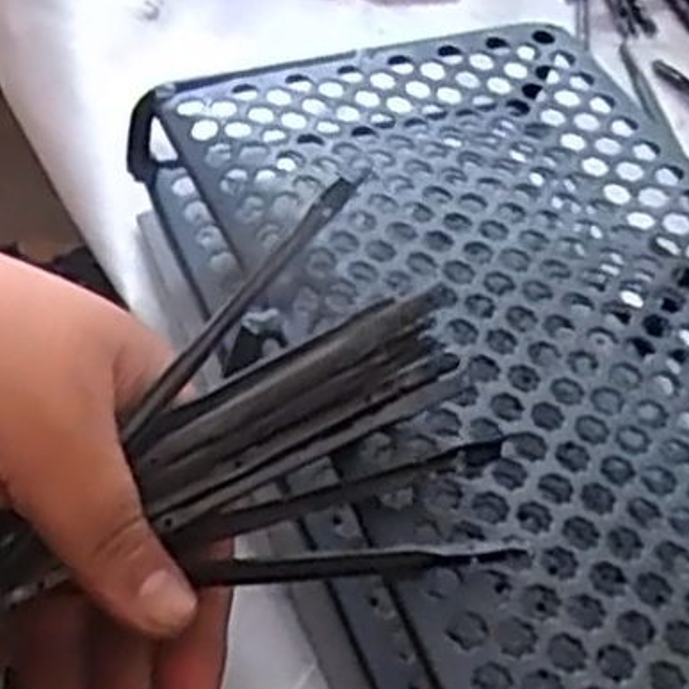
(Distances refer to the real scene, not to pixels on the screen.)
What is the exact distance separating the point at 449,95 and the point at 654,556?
0.528 ft

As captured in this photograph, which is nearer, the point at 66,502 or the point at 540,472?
the point at 66,502

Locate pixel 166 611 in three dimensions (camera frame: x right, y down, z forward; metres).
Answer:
(-0.040, 0.060, 0.268)

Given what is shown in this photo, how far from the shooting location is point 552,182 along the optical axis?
13.94 inches

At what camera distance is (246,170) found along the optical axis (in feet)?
1.11

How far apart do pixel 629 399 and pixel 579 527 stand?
0.04 metres

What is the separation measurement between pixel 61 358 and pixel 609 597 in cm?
13.3

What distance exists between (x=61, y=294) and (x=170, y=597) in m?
0.08

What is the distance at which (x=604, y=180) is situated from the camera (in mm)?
359

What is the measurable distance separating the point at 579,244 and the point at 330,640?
0.13 meters

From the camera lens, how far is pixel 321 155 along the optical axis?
341 millimetres

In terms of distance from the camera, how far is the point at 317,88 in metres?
0.37

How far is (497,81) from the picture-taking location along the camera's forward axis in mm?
383

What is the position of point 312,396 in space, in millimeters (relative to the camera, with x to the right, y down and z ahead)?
(-8, 12, 285)

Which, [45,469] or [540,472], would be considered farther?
[540,472]

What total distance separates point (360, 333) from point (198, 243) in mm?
102

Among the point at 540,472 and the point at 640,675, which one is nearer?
the point at 640,675

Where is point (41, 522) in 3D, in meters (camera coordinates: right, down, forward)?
(-0.067, 0.040, 0.261)

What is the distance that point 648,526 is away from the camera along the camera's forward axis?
28.6 centimetres

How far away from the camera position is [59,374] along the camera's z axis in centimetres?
26.1

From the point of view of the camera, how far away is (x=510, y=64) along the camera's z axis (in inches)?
15.32
